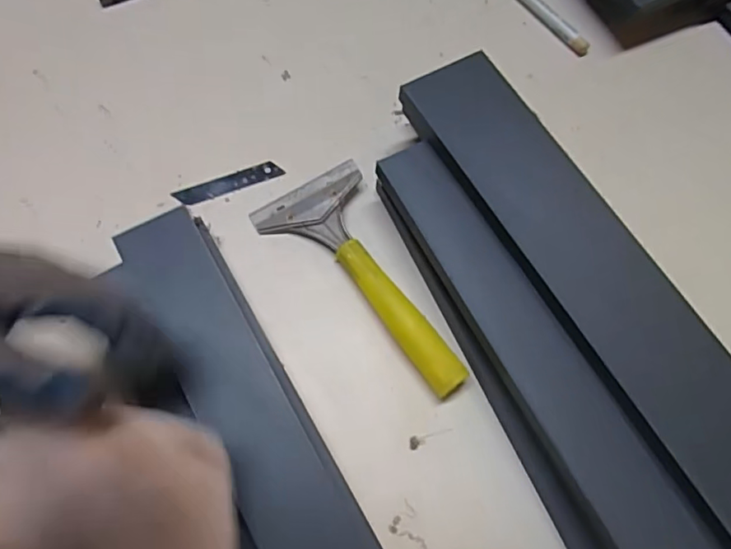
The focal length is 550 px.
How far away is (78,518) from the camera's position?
0.905ft

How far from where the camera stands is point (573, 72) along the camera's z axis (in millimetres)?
542

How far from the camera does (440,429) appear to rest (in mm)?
413

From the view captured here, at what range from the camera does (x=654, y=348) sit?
1.284 feet

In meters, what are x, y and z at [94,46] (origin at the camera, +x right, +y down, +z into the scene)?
(-0.264, -0.222, 0.534)

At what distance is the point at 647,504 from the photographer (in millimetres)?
377

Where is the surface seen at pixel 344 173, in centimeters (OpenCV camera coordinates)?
(-1.8, -8.7, 47.1)

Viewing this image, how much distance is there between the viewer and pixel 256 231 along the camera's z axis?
0.463 meters

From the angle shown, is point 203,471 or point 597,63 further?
point 597,63

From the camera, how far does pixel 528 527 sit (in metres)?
0.391

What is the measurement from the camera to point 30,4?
0.549 meters

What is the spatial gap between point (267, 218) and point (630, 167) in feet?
1.083

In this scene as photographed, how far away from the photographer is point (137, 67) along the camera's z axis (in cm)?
53.0

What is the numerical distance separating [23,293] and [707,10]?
65.2 centimetres

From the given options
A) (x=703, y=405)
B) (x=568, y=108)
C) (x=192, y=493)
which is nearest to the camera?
(x=192, y=493)

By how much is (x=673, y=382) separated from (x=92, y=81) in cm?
55.3

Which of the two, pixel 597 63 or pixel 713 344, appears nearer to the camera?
pixel 713 344

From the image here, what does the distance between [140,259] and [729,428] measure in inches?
16.80

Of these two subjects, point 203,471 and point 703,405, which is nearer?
point 203,471

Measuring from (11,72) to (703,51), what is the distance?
678 millimetres

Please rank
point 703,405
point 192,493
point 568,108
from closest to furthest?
point 192,493
point 703,405
point 568,108

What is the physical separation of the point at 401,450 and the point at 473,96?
0.933 ft

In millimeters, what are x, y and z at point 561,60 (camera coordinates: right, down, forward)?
(195, -213, 548)
